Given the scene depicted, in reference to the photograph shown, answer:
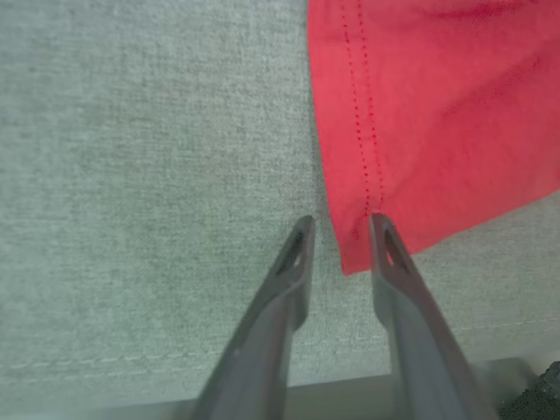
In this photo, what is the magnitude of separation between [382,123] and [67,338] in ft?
0.40

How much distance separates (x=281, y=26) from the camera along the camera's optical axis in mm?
111

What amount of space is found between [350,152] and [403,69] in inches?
1.40

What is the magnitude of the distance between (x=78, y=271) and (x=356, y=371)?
0.330ft

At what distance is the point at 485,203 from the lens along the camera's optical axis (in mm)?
116

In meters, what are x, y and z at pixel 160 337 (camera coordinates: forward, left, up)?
(0.115, 0.037, -0.041)

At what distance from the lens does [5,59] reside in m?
0.10

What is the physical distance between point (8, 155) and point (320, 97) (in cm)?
9.0

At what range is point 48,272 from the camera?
0.11 meters

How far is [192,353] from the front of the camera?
11.7cm

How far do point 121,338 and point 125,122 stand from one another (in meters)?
0.07

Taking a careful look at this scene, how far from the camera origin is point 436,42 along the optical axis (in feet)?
0.38

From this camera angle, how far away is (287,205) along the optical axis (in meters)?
0.11

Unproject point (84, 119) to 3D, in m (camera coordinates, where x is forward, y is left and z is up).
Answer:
(0.104, 0.054, 0.025)

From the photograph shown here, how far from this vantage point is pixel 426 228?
11.5 cm

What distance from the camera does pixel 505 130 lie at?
11.5cm

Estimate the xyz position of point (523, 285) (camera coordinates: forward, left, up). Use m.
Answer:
(0.138, -0.111, -0.035)

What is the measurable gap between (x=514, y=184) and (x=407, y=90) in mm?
53
